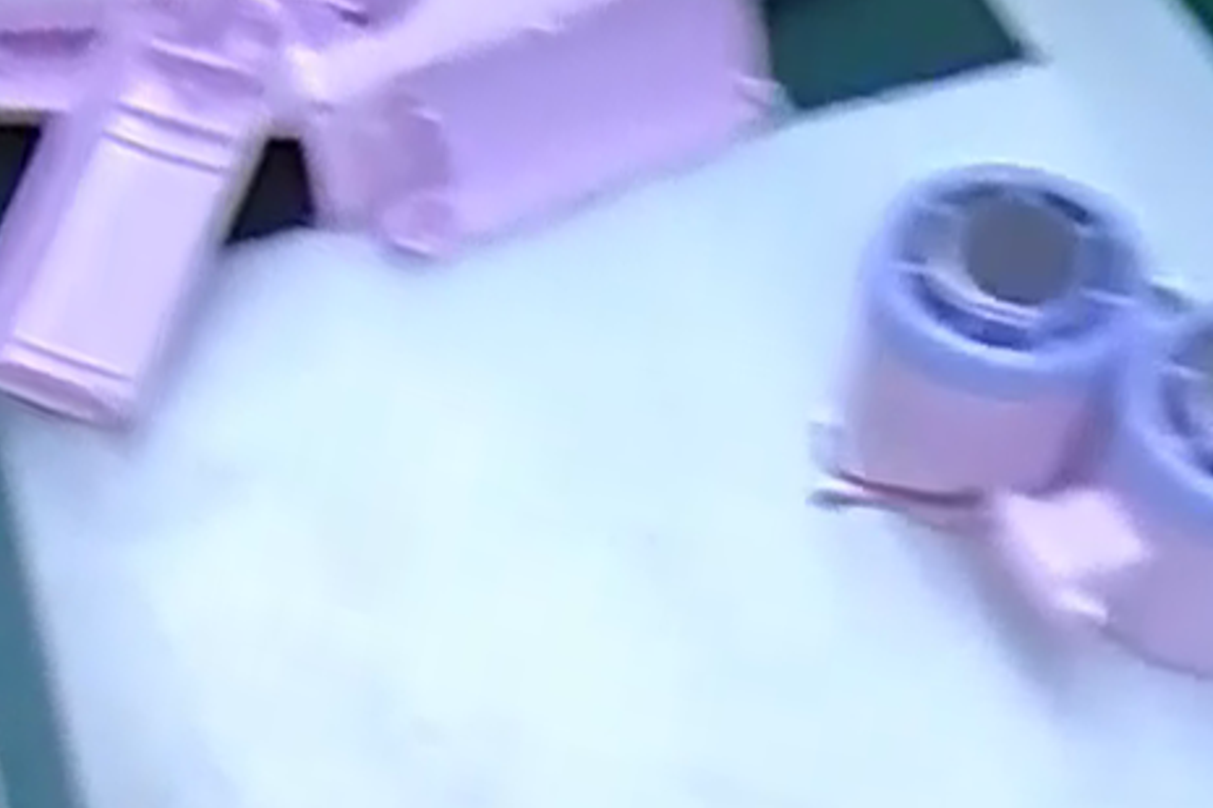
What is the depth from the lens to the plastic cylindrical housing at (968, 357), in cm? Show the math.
Opposite edges: (986, 166), (986, 505)
Actual size across the view: about 7.0 cm
Size in the image = 505 - 166 = 339 px
Focal length: about 1990 px
Distance from the camera = focal length * actual size / size in the image = 1990 * 7.0 / 339 = 41.1 cm
